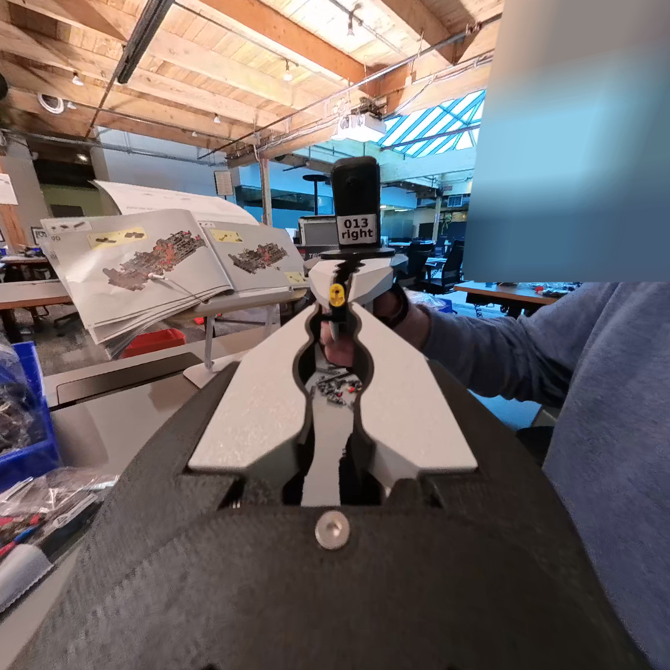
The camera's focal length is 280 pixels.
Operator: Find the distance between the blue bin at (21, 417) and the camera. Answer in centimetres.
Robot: 32.5 centimetres
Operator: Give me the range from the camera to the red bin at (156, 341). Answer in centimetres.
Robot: 227.9 centimetres
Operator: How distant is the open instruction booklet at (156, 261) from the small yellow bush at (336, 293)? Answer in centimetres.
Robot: 45.7 centimetres
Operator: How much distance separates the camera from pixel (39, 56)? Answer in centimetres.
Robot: 367.8 centimetres
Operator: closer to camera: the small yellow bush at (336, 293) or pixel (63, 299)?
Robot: the small yellow bush at (336, 293)
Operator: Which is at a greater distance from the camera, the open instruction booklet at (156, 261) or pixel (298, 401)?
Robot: the open instruction booklet at (156, 261)
